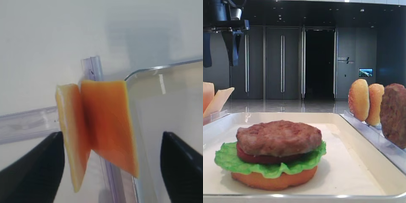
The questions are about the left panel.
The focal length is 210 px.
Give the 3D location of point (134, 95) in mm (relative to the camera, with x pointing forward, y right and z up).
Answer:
(251, 41, 7)

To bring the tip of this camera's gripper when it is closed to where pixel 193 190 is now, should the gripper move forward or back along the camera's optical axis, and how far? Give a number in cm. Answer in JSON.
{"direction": "back", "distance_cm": 4.4}

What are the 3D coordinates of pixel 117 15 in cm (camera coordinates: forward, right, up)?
(23.4, 1.9, 9.8)

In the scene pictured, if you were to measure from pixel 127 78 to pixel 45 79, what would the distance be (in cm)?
9.8

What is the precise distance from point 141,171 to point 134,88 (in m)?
0.106

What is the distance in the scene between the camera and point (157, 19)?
23.4 centimetres

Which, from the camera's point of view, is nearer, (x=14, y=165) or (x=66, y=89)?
(x=14, y=165)

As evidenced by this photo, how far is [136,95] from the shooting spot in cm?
25.1

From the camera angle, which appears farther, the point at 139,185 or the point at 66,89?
the point at 139,185

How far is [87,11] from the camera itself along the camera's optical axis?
0.235 metres

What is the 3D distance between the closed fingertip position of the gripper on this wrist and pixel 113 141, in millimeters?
76

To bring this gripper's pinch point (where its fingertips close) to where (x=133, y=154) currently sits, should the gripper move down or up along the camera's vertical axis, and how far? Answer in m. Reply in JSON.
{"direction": "down", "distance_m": 0.023}

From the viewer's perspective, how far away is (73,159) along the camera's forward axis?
164mm

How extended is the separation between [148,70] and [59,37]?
0.369 feet

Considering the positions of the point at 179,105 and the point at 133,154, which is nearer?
the point at 133,154

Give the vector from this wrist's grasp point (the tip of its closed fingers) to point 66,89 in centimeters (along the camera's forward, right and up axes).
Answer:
(4.8, -3.5, 3.3)

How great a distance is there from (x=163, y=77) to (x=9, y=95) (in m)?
0.187

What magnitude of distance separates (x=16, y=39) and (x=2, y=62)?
0.105 feet

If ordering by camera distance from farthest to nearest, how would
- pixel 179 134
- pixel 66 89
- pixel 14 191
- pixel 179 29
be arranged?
1. pixel 179 134
2. pixel 179 29
3. pixel 66 89
4. pixel 14 191

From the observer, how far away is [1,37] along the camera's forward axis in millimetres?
245

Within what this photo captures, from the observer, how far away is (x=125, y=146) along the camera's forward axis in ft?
0.600

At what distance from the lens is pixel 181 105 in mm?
251

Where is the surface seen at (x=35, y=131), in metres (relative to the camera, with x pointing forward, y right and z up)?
(0.263, -0.081, -0.037)

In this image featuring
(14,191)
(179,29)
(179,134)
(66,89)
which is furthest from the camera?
(179,134)

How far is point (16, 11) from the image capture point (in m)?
0.240

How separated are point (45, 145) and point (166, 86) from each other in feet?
0.609

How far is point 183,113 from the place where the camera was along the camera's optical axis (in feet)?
0.829
